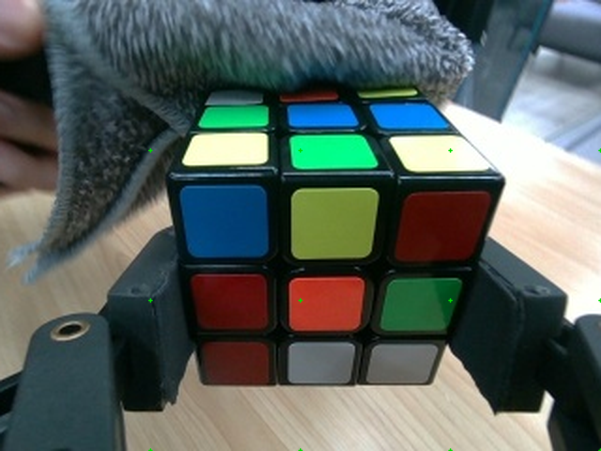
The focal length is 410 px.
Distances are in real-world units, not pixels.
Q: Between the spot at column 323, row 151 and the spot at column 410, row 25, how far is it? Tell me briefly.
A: Looks like 5 cm.
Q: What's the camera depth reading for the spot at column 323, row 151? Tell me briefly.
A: Maybe 7 cm.
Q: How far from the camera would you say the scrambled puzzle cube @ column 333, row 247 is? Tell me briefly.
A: Approximately 7 cm.
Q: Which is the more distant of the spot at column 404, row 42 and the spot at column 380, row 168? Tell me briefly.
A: The spot at column 404, row 42 is more distant.
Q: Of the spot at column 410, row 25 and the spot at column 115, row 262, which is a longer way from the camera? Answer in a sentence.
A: The spot at column 115, row 262 is the more distant one.
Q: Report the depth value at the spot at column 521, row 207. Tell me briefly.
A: Estimated at 37 cm.
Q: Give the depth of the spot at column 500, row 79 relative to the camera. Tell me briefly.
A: Estimated at 176 cm.
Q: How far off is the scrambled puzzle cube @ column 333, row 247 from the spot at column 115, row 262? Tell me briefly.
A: I'd say 23 cm.
